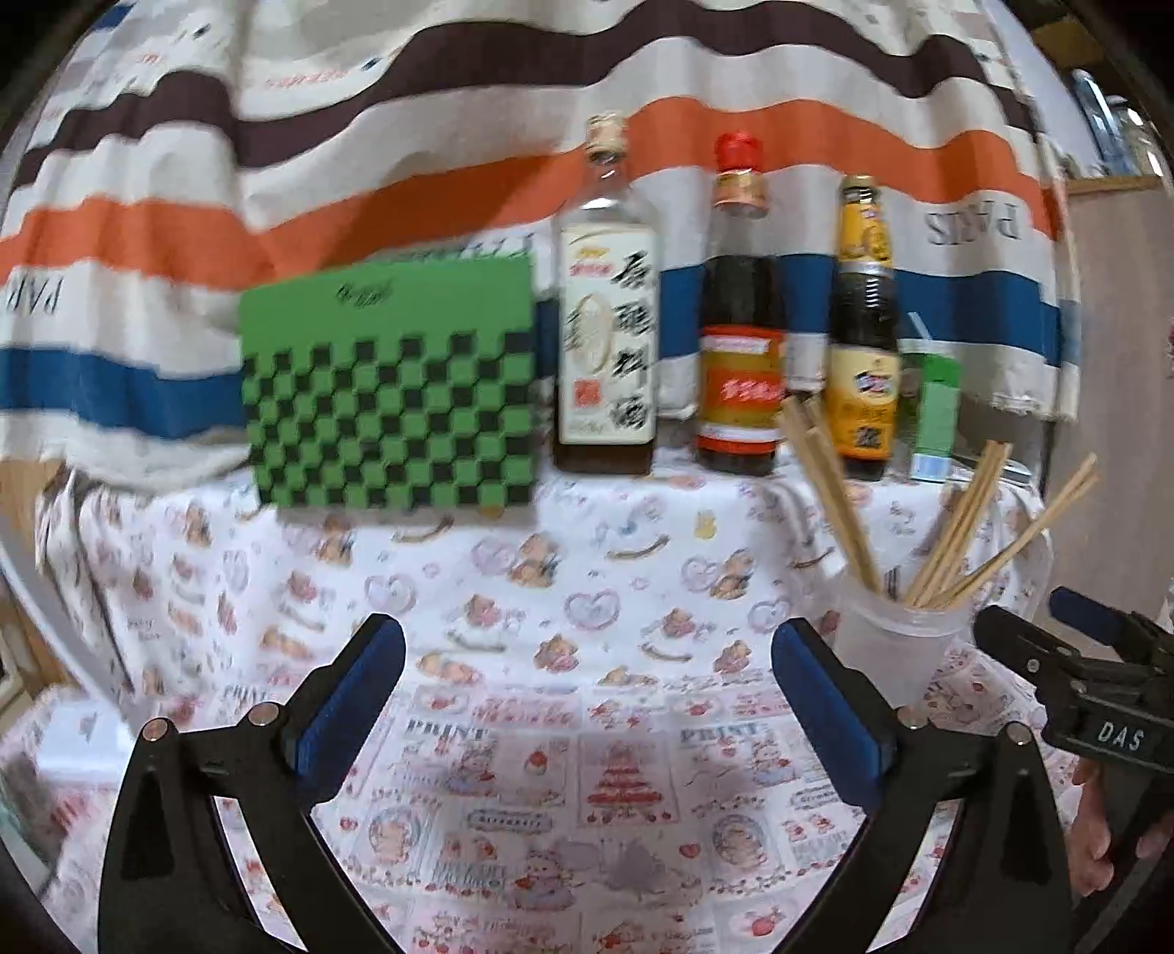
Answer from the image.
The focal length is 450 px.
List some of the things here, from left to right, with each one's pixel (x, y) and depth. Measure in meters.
1. green checkered board: [398, 384], 0.213 m
2. clear glass bottle: [607, 244], 0.248 m
3. red-capped sauce bottle: [742, 321], 0.274 m
4. yellow-labeled sauce bottle: [861, 389], 0.281 m
5. clear plastic cup: [899, 648], 0.205 m
6. wooden chopstick: [916, 591], 0.245 m
7. green drink carton: [929, 398], 0.283 m

